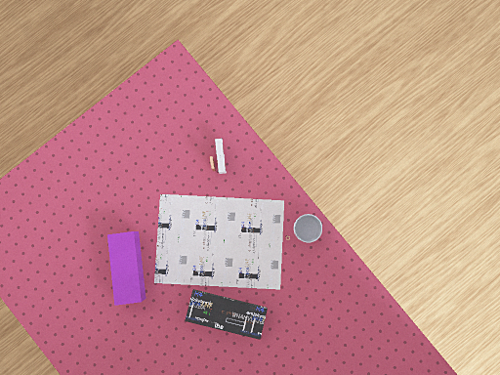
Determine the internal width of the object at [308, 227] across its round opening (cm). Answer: 6.1 cm
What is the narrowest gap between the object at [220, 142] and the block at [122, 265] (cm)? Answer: 23.5 cm
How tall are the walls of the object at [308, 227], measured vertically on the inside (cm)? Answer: 3.3 cm
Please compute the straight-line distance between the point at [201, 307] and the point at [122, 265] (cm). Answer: 20.3 cm
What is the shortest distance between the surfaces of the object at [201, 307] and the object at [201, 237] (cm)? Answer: 0.9 cm
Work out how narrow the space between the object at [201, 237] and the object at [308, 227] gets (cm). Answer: 2.5 cm
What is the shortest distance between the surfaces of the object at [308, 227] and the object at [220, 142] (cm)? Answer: 20.0 cm
